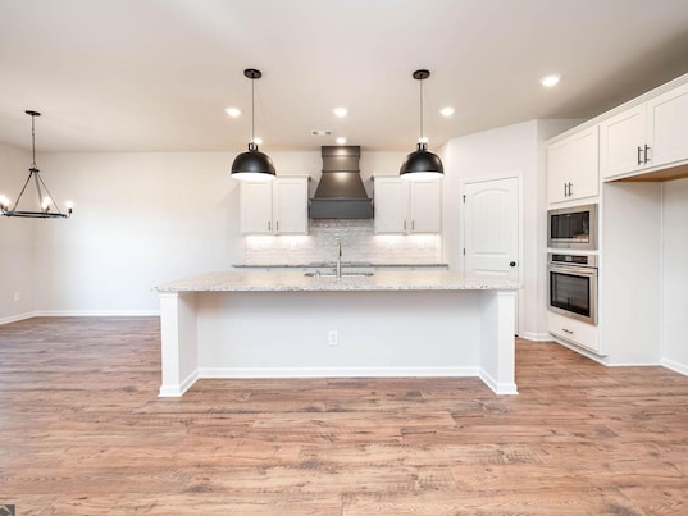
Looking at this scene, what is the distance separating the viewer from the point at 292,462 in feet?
5.97

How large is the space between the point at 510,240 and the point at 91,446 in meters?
4.32

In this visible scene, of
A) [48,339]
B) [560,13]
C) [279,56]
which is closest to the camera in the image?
[560,13]

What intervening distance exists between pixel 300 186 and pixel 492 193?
8.63 feet

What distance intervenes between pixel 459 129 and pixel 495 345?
2.85m

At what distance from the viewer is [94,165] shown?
548 cm

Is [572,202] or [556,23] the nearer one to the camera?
[556,23]

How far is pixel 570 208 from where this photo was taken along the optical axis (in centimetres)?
357

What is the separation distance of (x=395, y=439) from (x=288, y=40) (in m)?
2.70

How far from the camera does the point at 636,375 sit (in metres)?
2.96

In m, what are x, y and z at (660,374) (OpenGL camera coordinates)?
(2.72, -1.00, -2.99)

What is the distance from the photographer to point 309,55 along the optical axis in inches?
105

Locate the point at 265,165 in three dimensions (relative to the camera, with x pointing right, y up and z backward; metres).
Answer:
(-0.63, 0.75, -2.85)

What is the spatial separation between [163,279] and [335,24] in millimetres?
4660

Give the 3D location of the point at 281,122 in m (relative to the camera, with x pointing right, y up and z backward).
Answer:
(-0.74, 1.59, -4.13)

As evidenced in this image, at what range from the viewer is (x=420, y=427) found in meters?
2.16

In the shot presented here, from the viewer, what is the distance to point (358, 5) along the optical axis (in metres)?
2.10

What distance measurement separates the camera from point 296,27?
2315 mm

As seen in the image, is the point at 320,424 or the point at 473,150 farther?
the point at 473,150

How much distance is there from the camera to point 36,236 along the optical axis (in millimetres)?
5487

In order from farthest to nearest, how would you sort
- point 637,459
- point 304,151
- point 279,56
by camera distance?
point 304,151, point 279,56, point 637,459

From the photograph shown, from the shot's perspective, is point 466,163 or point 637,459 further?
point 466,163

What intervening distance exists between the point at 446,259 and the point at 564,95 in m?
2.42
